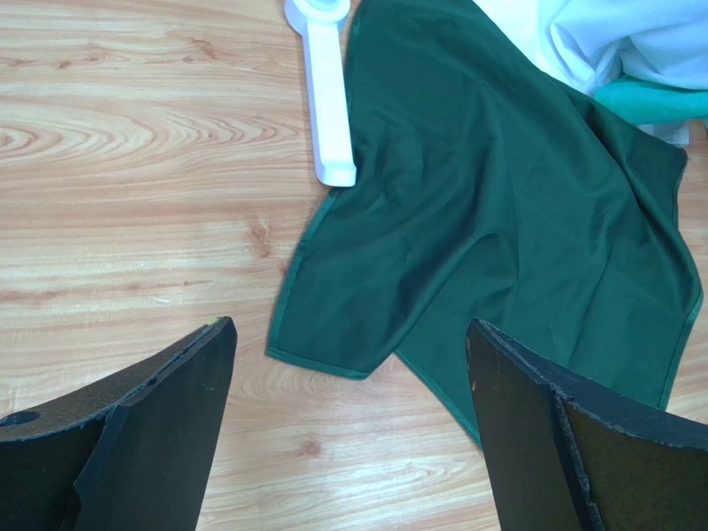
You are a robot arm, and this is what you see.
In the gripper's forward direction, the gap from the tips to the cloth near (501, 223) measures 9.9 inches.
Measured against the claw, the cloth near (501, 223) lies right.
